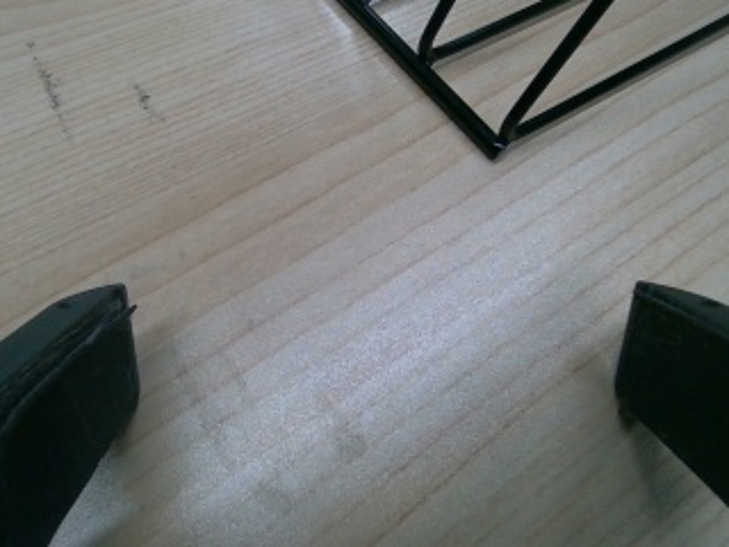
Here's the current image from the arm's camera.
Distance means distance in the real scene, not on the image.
Let me check the distance from the point at (661, 46) to the point at (684, 67).
=> 0.4 inches
Camera-to-point at (684, 67) range?
(a) 6.0 inches
(b) 12.1 inches
(c) 8.5 inches
=> a
Which of the two, the point at (582, 144) or the point at (228, 468), is further from the camera?
(a) the point at (228, 468)
(b) the point at (582, 144)
=> b
How far is the point at (661, 46) from where the picture was taken?
(a) 3.6 inches
(b) 6.1 inches
=> b
